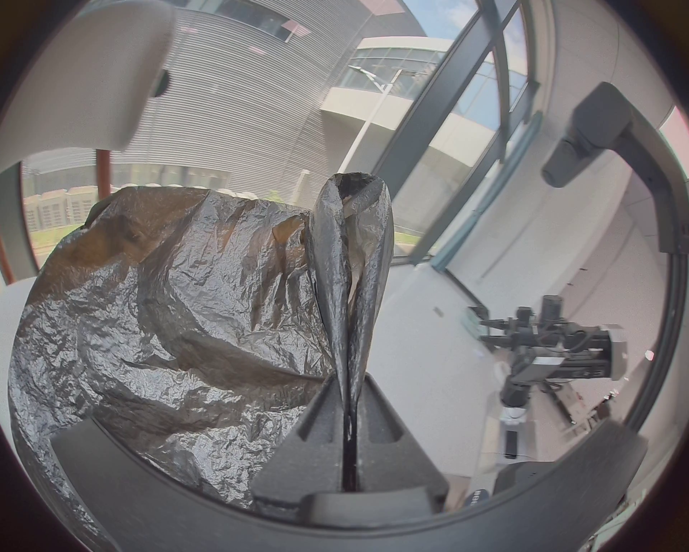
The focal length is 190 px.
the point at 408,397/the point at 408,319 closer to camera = point at 408,397
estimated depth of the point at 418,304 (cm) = 159
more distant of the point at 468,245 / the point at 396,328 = point at 468,245
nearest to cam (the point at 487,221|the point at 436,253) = point at 487,221
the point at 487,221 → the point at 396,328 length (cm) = 230
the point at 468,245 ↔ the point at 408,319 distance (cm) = 205
